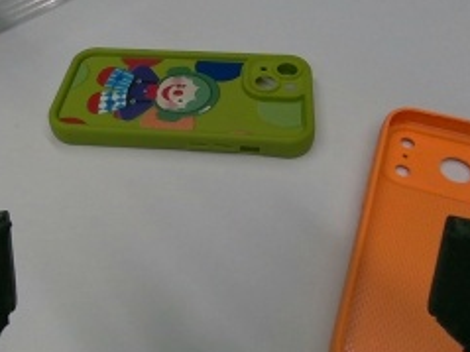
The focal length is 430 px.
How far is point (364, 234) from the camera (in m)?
0.196
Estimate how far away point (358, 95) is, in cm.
26.0
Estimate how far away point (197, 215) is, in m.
0.216
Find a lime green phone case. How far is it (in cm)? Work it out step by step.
Position in the image: (211, 101)
Opposite edges: (57, 93), (312, 107)
Size in pixels = √((312 − 57)² + (107 − 93)²) = 255 px
True size ≈ 15.0 cm
Depth = focal length × true size / size in pixels = 430 × 15.0 / 255 = 25.3 cm
